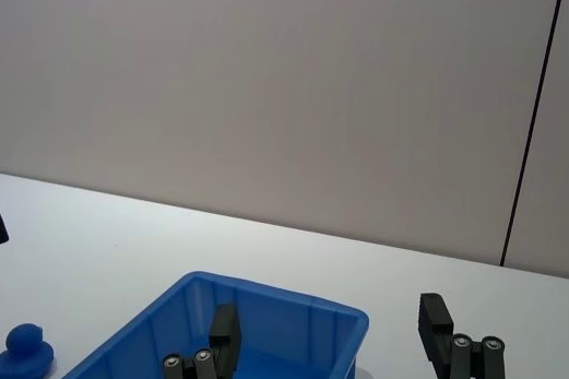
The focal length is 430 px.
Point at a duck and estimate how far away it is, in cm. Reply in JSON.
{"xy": [20, 356], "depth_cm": 36.8}
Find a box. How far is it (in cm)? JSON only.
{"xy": [134, 366], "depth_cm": 34.2}
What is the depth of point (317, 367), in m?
0.390
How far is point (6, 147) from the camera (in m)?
0.804
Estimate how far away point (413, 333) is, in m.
0.444
